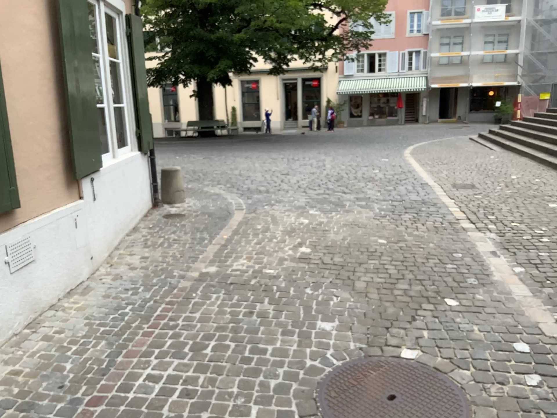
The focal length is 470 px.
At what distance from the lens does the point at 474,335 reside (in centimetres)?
282

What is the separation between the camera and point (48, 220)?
3.25 m

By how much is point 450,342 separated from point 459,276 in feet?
3.60

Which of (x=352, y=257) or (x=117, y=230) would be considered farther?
(x=117, y=230)

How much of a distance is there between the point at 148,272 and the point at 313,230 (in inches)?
72.8

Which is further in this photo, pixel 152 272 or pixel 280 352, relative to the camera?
pixel 152 272

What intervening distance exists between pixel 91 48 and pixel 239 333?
10.6 ft

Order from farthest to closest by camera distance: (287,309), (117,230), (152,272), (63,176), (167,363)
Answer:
1. (117,230)
2. (152,272)
3. (63,176)
4. (287,309)
5. (167,363)

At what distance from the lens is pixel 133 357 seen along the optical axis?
2680 mm

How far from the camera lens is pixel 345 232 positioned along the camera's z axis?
16.0 feet

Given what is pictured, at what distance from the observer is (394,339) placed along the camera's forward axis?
281 centimetres

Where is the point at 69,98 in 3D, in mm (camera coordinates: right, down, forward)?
(-1717, -934, 3926)

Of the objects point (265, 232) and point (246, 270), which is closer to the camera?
point (246, 270)

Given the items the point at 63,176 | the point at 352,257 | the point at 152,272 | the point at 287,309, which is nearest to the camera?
the point at 287,309

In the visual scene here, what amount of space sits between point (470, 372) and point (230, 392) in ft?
4.10

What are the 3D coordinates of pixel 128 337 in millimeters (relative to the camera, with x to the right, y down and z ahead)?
(-900, 793, 2889)

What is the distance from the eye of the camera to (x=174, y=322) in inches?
121

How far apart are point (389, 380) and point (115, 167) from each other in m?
3.48

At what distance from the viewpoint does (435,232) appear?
4801mm

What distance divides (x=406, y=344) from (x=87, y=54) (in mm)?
3764

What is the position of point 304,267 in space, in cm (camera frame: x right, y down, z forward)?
(26, 50, 399)

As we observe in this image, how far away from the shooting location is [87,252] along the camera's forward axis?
3.88 meters

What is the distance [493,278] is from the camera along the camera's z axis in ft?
12.1
